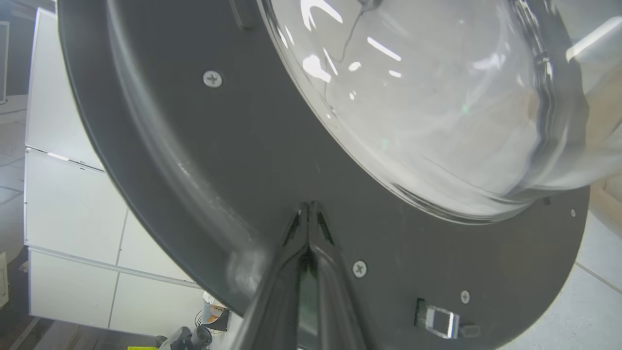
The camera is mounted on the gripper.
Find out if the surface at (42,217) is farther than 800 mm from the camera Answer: yes
